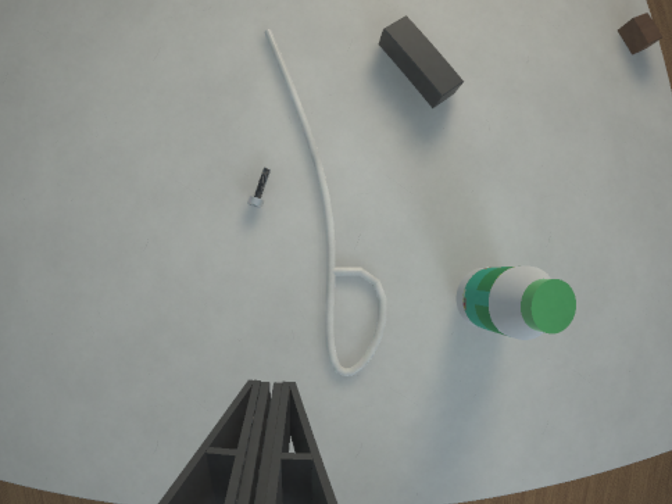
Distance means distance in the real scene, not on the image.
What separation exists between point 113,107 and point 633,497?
1828 millimetres

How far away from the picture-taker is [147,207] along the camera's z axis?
12.32 inches

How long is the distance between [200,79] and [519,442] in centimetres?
38.6

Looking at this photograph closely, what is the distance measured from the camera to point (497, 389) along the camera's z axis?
0.324 metres

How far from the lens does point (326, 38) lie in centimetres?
32.8

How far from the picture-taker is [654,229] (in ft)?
1.119

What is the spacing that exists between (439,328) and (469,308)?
3.5 centimetres

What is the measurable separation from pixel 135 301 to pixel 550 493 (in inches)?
55.42

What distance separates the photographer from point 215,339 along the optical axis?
12.28 inches

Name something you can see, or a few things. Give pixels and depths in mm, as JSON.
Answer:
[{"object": "bolt", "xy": [260, 189], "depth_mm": 311}, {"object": "bottle", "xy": [515, 301], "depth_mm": 240}, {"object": "block", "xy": [420, 61], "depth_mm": 305}]

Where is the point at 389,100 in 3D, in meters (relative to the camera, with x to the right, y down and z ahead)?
(0.042, -0.116, 0.329)

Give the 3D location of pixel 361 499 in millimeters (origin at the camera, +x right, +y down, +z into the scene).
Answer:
(22, 193, 313)

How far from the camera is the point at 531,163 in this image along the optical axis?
1.097 ft

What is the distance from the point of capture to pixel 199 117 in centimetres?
31.9

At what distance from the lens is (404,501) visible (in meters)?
0.315
